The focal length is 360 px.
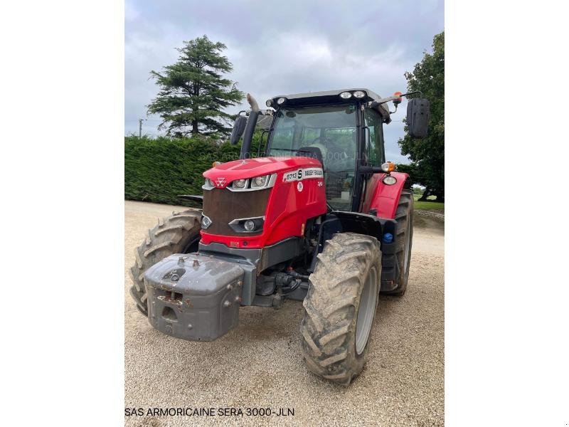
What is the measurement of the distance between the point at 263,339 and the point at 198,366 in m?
0.61

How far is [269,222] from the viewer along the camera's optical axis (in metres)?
2.65

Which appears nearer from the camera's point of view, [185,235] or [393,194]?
[185,235]

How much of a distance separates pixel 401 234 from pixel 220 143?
969 centimetres

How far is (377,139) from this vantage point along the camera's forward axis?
3.84 metres

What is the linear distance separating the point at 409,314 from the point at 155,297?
2.61 m

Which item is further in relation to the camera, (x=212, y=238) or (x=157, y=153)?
(x=157, y=153)

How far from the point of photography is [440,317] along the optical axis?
3.67 m

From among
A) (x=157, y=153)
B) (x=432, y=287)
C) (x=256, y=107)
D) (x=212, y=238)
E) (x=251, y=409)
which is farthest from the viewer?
(x=157, y=153)

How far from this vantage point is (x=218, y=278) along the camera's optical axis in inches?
90.0

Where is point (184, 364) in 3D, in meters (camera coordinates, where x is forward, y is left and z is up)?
(2.75, 0.77, -1.15)

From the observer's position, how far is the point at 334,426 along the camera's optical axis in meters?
2.16

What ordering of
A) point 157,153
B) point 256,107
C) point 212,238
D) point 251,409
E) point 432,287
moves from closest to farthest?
point 251,409 → point 212,238 → point 256,107 → point 432,287 → point 157,153

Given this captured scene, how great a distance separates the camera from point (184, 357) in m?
2.83

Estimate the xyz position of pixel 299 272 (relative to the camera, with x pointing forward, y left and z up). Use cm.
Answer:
(319, -14, -52)

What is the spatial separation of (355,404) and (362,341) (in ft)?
1.58

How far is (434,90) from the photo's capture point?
8.06 metres

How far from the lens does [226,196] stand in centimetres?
267

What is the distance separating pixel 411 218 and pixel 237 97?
14669 millimetres

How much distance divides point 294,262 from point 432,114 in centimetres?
688

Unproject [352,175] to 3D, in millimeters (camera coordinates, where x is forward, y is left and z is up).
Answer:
(3365, -637, 357)

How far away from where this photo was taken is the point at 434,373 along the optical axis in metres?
2.67

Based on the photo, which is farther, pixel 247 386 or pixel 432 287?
pixel 432 287
